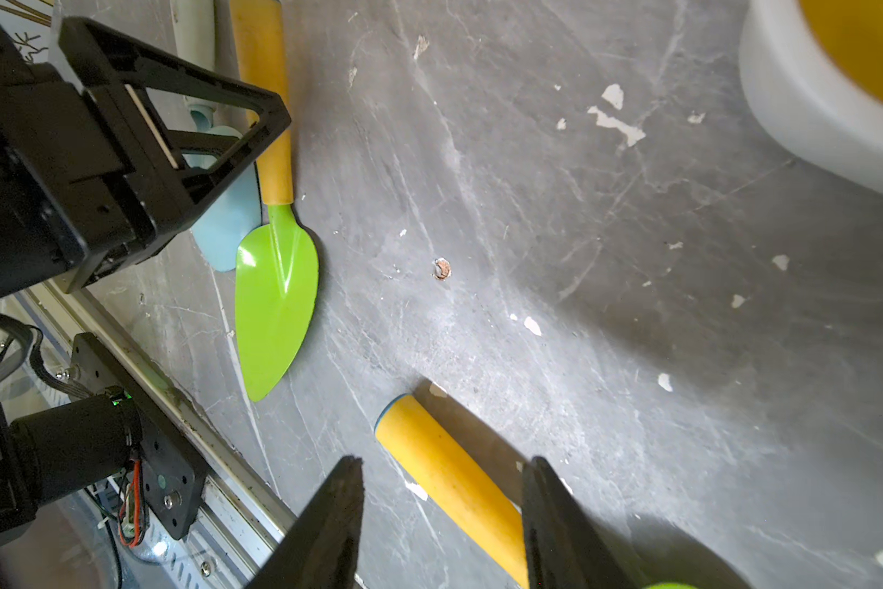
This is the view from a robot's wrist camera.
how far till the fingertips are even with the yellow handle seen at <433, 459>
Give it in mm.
49 millimeters or so.

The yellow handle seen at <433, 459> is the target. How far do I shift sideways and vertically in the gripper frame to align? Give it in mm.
It's 1 millimeter left and 58 millimeters down in the gripper's frame.

